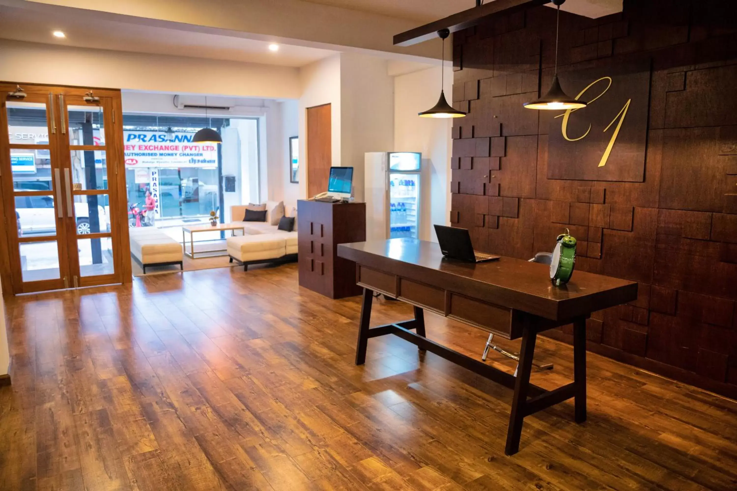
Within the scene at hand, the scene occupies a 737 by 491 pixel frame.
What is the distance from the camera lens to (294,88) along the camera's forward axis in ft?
27.7

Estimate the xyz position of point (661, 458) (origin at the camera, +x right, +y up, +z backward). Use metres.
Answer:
(1.63, -1.18, -2.79)

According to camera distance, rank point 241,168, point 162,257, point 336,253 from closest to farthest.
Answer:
point 336,253
point 162,257
point 241,168

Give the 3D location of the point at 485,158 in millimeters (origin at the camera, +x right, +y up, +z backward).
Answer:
(1209, 899, -5207)

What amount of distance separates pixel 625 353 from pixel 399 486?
2.54 meters

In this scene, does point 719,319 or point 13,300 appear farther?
point 13,300

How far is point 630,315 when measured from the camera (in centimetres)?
404

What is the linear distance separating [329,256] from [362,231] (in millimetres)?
512

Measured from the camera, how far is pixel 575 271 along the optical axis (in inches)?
123

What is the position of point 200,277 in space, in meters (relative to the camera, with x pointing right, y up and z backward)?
(-2.46, -0.47, -7.36)

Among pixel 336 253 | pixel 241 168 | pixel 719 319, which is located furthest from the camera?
pixel 241 168

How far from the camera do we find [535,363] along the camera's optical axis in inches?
162

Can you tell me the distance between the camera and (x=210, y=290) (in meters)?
6.57

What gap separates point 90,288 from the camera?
6812mm

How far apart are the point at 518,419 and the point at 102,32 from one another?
20.3 ft

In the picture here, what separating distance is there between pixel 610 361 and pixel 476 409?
61.7 inches

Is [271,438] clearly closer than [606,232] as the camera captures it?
Yes

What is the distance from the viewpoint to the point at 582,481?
2570 millimetres

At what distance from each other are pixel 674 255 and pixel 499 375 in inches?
67.0

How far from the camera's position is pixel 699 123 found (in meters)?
3.52

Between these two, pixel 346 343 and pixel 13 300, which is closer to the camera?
pixel 346 343

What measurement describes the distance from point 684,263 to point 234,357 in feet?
11.7

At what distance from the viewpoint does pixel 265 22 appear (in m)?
4.54
